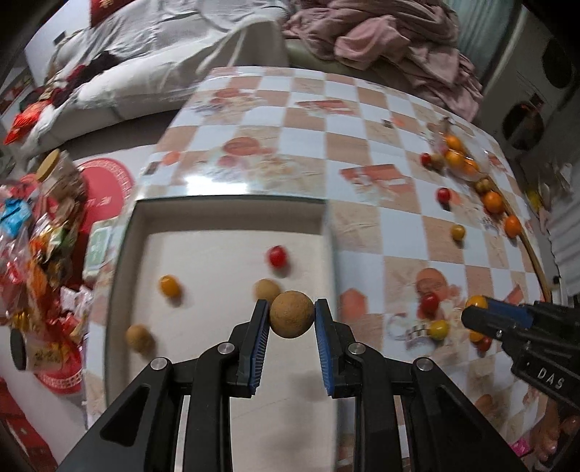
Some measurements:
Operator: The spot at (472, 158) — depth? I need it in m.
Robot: roughly 0.306 metres
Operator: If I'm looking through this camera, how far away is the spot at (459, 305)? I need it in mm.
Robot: roughly 212 millimetres
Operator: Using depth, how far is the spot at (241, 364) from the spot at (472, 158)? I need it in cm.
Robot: roughly 49.0 centimetres
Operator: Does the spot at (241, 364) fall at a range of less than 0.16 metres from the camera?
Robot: yes
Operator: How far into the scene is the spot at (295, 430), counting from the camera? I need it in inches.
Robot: roughly 6.0 inches
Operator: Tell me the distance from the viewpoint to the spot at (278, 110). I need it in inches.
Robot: roughly 12.6 inches
